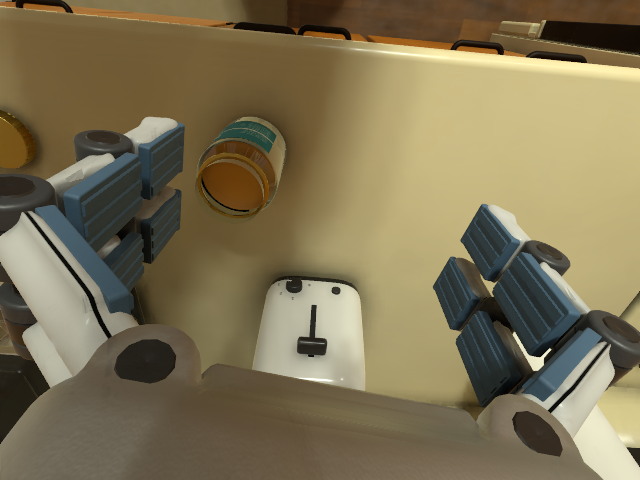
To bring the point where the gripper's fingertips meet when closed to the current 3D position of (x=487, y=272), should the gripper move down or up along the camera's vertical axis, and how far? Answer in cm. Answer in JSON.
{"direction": "down", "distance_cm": 2.3}

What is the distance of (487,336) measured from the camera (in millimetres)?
121

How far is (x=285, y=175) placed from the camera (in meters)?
0.437

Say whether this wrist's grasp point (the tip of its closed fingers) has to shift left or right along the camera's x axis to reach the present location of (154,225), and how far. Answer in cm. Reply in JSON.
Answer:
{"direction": "left", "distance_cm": 6.1}

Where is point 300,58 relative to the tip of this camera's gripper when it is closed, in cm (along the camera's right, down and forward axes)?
(-2.3, -18.0, 21.5)

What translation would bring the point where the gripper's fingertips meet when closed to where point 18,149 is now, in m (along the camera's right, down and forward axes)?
(-0.361, -0.097, 0.264)

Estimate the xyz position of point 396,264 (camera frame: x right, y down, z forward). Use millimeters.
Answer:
(112, 36, 510)

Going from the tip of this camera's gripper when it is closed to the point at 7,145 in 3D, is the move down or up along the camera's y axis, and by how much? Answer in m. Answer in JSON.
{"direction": "up", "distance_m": 0.101}

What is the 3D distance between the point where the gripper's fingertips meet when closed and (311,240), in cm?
34.2

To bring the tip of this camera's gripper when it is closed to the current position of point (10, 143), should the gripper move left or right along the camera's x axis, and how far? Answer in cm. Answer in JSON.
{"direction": "left", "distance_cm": 36.7}

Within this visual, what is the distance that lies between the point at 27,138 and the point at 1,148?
0.033 m

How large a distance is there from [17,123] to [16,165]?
5.2 cm

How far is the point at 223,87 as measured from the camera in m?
0.381

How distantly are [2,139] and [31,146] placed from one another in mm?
27

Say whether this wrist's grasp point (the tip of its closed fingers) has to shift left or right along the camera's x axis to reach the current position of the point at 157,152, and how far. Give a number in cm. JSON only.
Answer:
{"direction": "left", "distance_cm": 5.4}

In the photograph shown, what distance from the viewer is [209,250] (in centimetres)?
50.5

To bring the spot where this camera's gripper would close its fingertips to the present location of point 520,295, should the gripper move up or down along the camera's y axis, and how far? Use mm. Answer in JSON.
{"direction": "down", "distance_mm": 28}

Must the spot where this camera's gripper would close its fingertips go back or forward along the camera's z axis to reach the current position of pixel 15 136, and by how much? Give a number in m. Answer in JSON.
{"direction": "forward", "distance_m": 0.255}

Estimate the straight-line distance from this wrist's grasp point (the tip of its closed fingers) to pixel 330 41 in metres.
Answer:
0.288

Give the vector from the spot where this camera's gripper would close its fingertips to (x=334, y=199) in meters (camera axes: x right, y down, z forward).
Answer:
(0.017, -0.042, 0.305)
